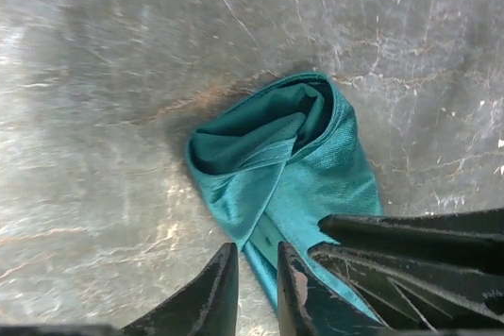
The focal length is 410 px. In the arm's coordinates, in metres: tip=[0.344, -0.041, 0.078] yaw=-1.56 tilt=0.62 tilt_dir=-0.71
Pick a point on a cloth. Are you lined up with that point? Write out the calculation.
Cloth: at (278, 164)
Going straight down, the gripper lands at: (210, 197)
Offset right in the picture ≈ 0.028 m
Offset up in the picture ≈ 0.017 m
Picture right, in the arm's axes = (cos(yaw), sin(yaw)) = (cos(-1.56), sin(-1.56)) = (0.011, -1.000)
Picture up, in the arm's axes = (-sin(yaw), cos(yaw)) = (1.000, 0.011)
Move = offset right × picture right + offset up × picture up = 0.028 × (0.011, -1.000) + 0.017 × (1.000, 0.011) = (0.017, -0.028) m
Goal = tip + move = (0.344, -0.041) + (0.017, -0.028) = (0.361, -0.069) m
Length of the move = √(0.017² + (-0.028)²) = 0.033 m
Lined up (within 0.02 m)? 0.033 ≥ 0.02, so no
